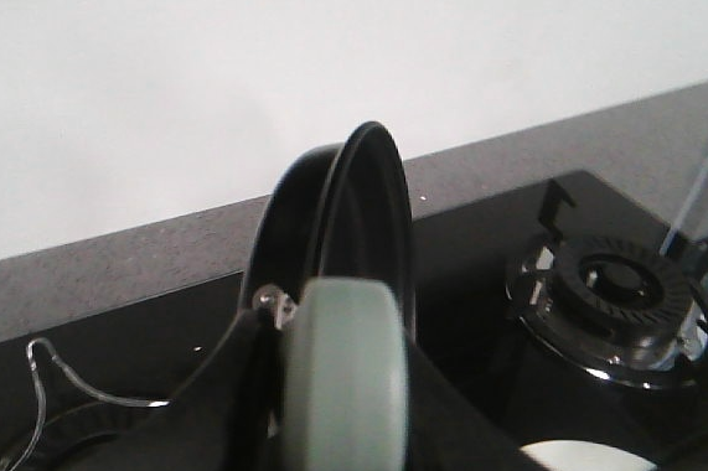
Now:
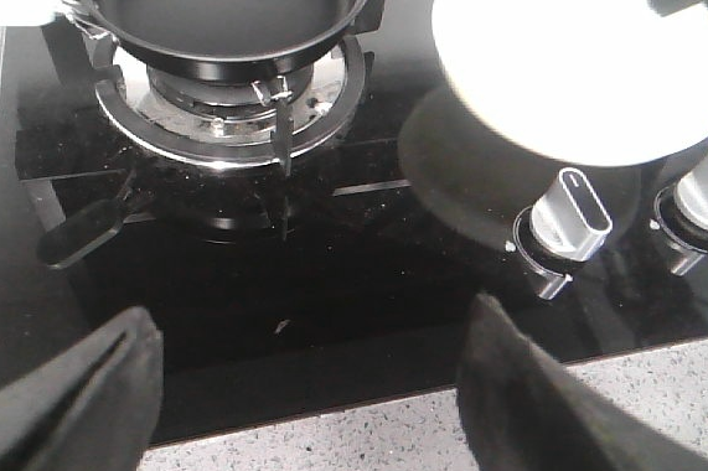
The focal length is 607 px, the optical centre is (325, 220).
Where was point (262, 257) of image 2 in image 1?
out of view
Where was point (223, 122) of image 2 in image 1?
out of view
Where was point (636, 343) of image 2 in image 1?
out of view
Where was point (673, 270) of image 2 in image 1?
out of view
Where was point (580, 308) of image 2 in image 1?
out of view
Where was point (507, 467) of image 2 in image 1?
on the gripper
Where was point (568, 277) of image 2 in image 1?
out of view
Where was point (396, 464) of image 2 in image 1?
out of view
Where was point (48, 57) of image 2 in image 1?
out of view
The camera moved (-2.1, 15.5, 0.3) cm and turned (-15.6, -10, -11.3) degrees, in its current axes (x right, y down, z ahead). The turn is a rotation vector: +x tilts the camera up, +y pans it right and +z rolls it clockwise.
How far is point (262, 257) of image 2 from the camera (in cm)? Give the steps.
Same point in image 1: out of view, so can't triangulate
Depth by eye ≈ 33.5 cm
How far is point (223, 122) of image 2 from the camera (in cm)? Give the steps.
Same point in image 1: out of view, so can't triangulate
Depth by eye ≈ 37.4 cm
